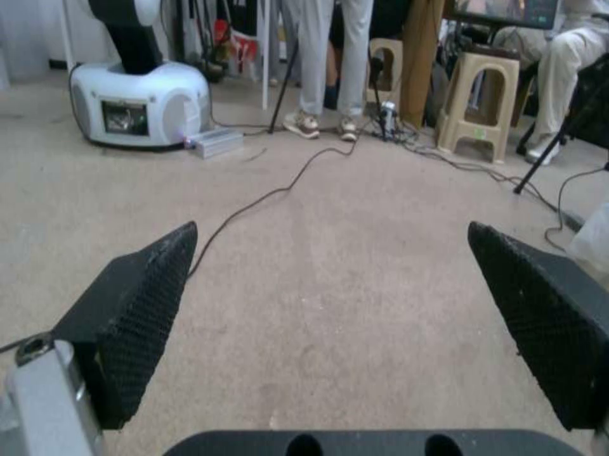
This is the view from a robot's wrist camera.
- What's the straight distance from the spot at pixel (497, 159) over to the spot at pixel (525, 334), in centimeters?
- 191.8 centimeters.
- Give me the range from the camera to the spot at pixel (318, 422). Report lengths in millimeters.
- 524 millimeters.
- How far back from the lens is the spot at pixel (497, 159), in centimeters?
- 170.9 centimeters.
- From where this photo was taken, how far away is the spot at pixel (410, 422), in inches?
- 21.2 inches.
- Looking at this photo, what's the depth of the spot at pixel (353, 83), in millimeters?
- 1664 millimeters.
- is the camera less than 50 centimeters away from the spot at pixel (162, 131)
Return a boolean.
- False
